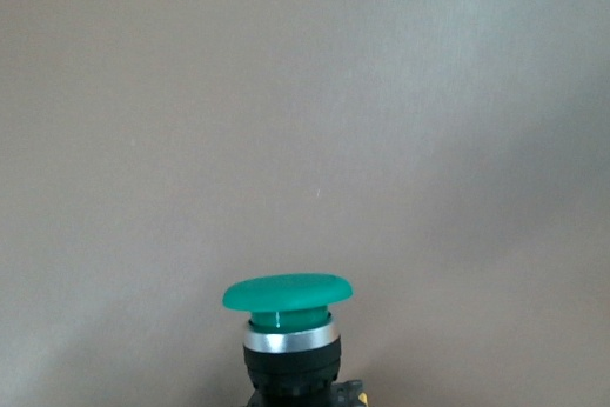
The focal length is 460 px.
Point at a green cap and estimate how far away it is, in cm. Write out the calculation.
Position in the image: (283, 304)
Opposite edges: (227, 308), (345, 299)
Apparent size = √((345 - 227)² + (308 - 299)²) = 118 px
True size ≈ 3.6 cm
Depth = focal length × true size / apparent size = 460 × 3.6 / 118 = 14.0 cm
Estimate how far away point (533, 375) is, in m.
0.320
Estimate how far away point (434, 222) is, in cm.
30.5
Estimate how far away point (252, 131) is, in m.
0.299
